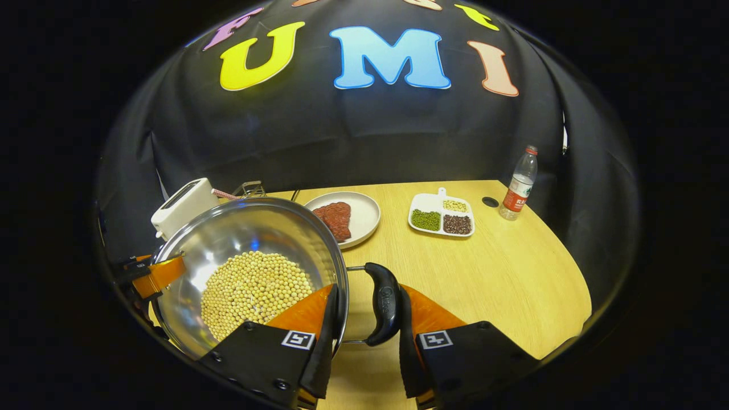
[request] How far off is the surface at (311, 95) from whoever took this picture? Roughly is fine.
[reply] 17 inches
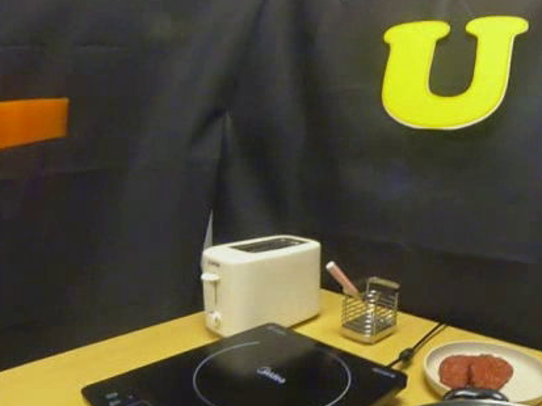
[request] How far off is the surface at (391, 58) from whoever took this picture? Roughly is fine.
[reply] 36 inches
